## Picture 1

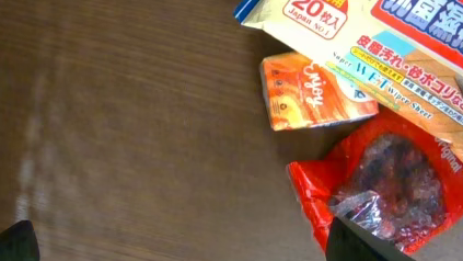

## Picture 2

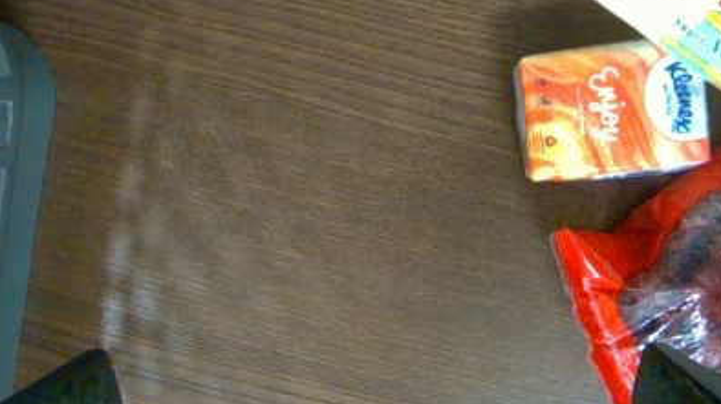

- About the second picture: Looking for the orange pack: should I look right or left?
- right
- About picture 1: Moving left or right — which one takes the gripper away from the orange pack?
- left
